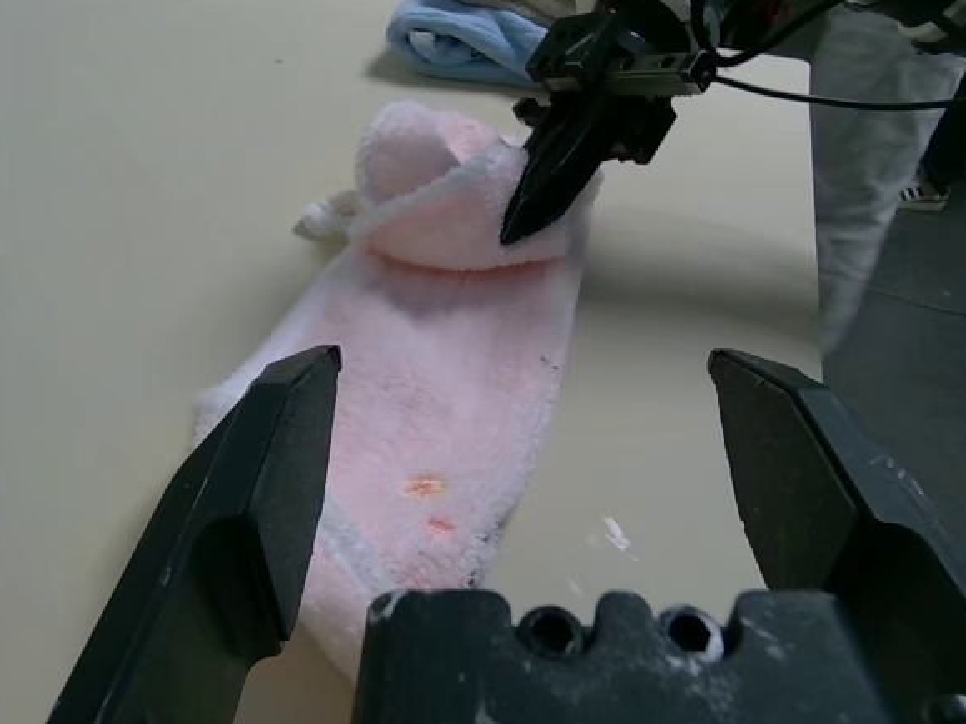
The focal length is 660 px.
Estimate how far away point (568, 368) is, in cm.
28.5
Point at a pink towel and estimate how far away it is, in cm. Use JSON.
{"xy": [448, 322], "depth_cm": 28.9}
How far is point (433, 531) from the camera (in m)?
0.215
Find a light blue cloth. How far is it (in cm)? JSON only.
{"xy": [448, 39], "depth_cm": 50.3}
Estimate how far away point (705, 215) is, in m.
0.397
